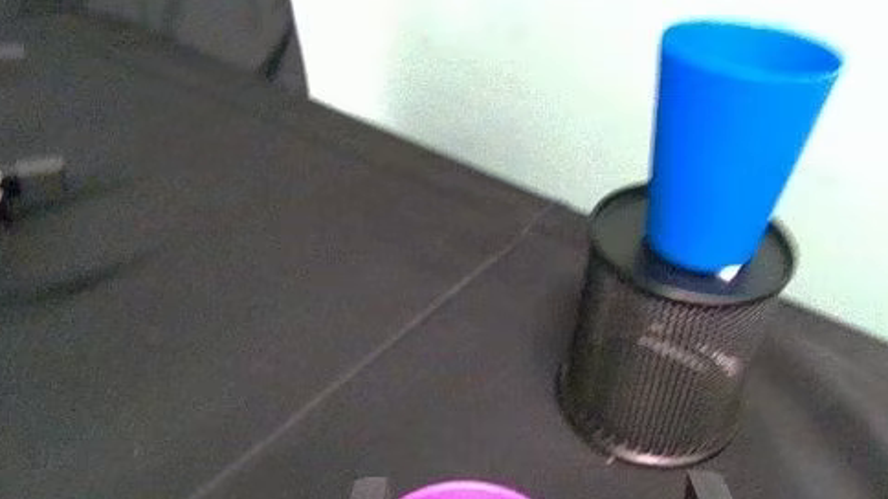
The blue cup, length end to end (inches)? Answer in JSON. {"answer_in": 3.6}
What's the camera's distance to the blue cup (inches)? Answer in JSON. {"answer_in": 9.1}
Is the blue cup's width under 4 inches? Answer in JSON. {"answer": true}
